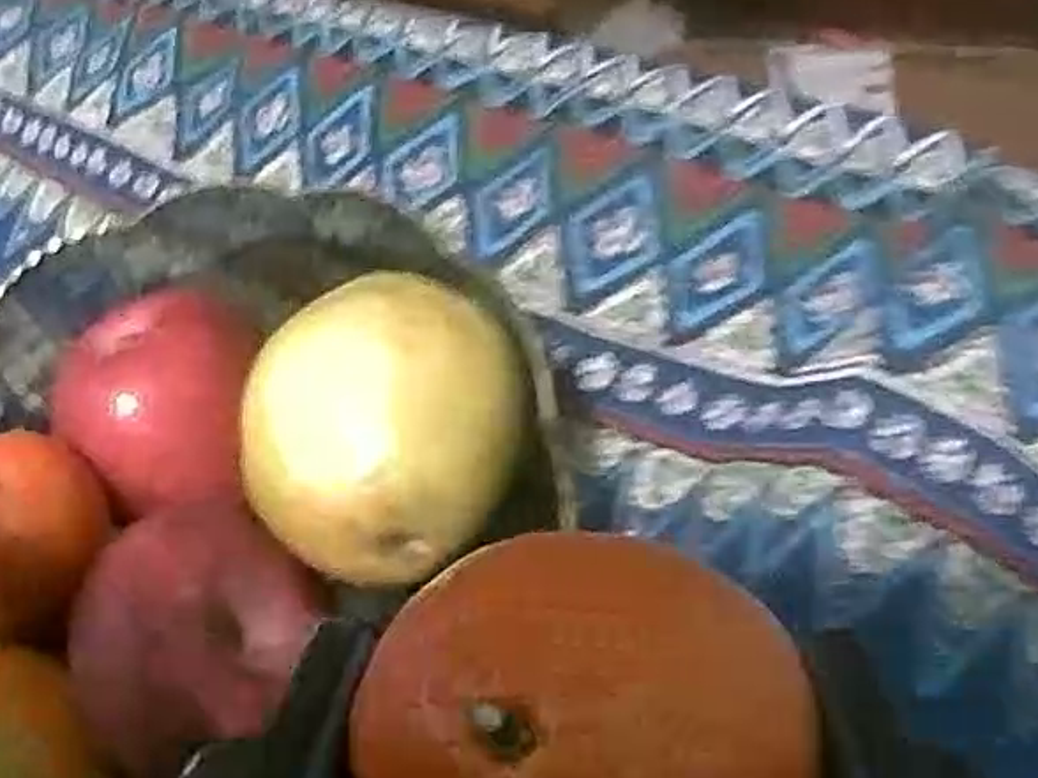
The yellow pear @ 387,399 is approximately 6 cm in width.
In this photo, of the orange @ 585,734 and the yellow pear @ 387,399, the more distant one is the yellow pear.
